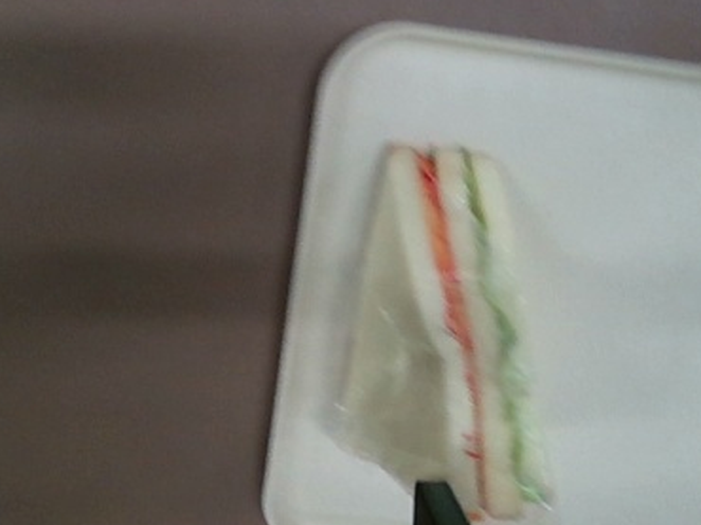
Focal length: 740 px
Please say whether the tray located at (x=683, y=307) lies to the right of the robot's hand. yes
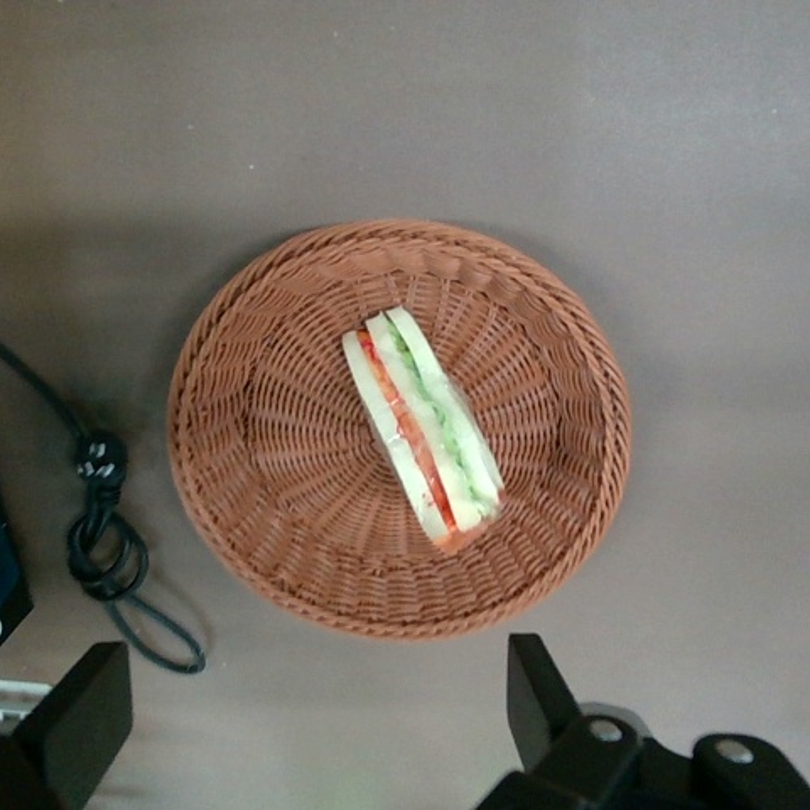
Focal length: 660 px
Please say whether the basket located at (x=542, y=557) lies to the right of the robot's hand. yes
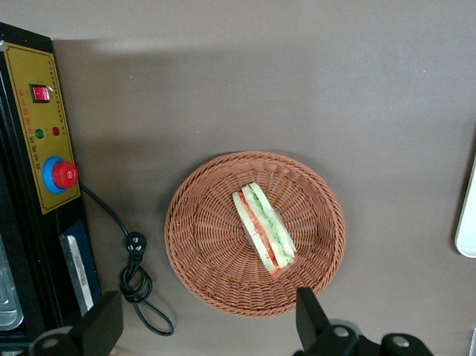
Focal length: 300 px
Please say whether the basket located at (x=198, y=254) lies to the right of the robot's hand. no
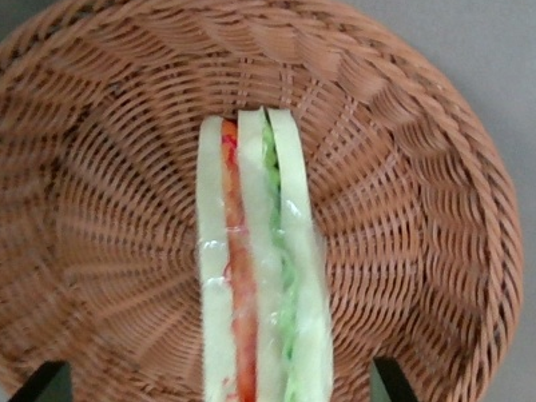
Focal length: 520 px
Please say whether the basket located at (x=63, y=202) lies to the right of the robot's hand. no
